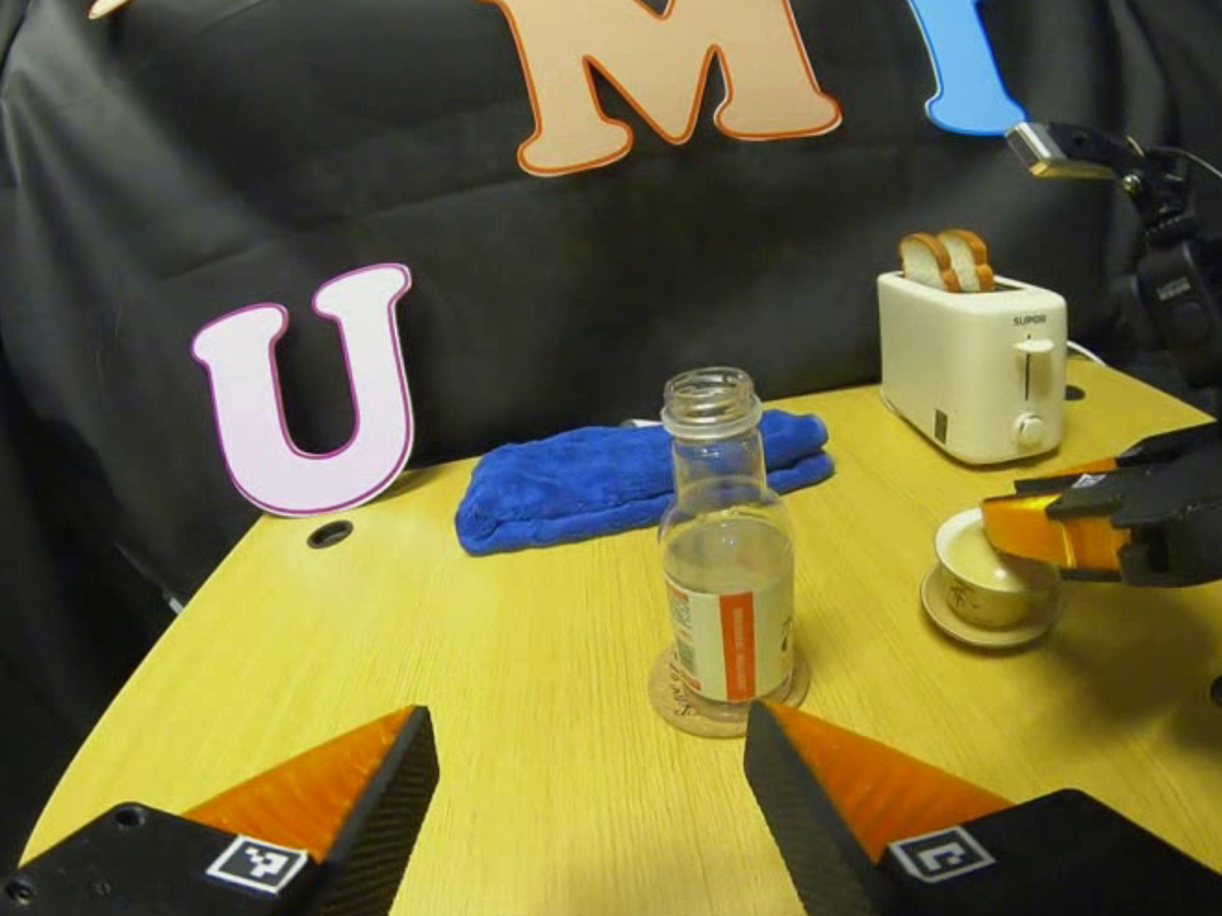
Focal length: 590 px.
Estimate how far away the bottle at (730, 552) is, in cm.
24.7
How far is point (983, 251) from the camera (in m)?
0.436
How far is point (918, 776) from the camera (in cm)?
9.3
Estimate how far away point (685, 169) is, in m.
0.537
